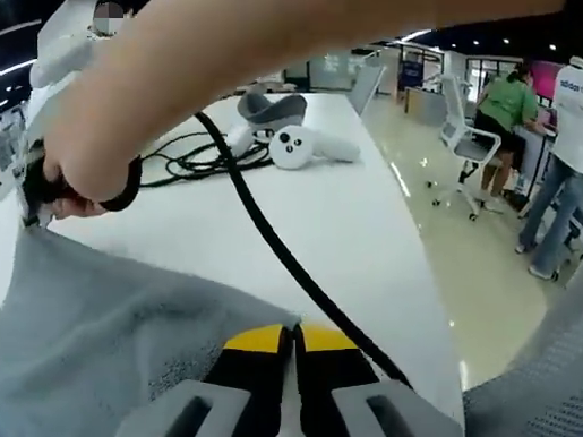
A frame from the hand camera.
Operator: camera to the point at (452, 220) distance pls
Reply in plain English.
Robot: Estimated at 153.1 centimetres.
Operator: Is the point at (155, 322) less than 6.9 centimetres away from where the picture was taken? (yes/no)
Robot: no
Operator: How far does the point at (403, 302) lie from the point of view of this shot? Reply in plain English.
Robot: About 15.2 centimetres from the camera.
Operator: Verify: the point at (447, 260) has smaller depth from the camera than the point at (413, 242). (yes/no)
Robot: no
Operator: what depth is the point at (472, 129) at
Reply in plain English.
Robot: It's 126.8 centimetres away.
Operator: Distance from the point at (452, 220) to the point at (137, 243)? Reply in plain English.
Robot: It comes to 191.1 centimetres.
